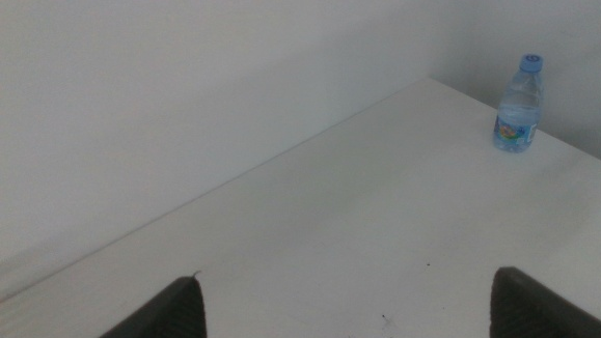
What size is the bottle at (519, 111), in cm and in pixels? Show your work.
Real size ≈ 16.0 cm
Edge pixels: (510, 151), (533, 53)
Size in pixels = √((533 − 510)² + (151 − 53)²) = 101 px
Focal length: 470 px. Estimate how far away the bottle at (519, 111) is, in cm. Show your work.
Depth = focal length × real size / size in pixels = 470 × 16.0 / 101 = 74.5 cm
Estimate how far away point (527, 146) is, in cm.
78.0
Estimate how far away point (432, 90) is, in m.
0.919
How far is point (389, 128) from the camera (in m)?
0.846
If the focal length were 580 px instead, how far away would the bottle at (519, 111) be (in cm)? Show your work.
Depth = focal length × real size / size in pixels = 580 × 16.0 / 101 = 91.9 cm
